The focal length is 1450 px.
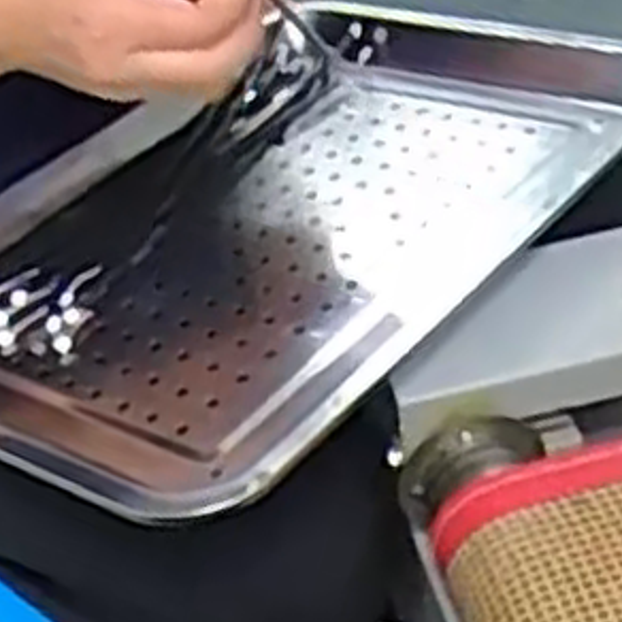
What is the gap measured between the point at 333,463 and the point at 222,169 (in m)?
0.216

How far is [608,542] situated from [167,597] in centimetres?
20.5

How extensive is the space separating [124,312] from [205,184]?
0.397ft

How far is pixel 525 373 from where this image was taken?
61.2 centimetres

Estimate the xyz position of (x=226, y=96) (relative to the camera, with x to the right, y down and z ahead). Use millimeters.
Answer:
(-49, -125, 861)

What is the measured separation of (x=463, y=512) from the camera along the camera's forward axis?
581 millimetres

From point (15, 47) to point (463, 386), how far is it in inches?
10.23

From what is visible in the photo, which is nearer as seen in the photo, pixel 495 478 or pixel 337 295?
pixel 495 478

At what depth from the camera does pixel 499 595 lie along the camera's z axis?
54.7 cm

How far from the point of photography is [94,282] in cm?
71.9

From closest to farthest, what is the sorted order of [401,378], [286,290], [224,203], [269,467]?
[269,467] < [401,378] < [286,290] < [224,203]

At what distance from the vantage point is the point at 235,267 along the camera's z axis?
716mm

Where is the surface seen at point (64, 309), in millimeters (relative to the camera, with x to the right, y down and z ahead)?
(-119, 0, 710)

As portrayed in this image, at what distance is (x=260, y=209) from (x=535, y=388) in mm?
210

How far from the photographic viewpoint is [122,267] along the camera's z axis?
0.727m

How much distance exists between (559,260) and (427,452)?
0.134 metres

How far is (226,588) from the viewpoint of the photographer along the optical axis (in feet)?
2.174

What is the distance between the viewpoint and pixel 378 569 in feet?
2.239

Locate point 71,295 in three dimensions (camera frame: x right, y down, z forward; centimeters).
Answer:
(-11.6, -0.8, 71.4)

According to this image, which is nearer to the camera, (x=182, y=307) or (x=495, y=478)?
(x=495, y=478)

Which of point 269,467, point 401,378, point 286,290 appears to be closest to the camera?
point 269,467

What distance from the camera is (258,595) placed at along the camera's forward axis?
26.50 inches

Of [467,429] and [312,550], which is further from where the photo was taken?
[312,550]
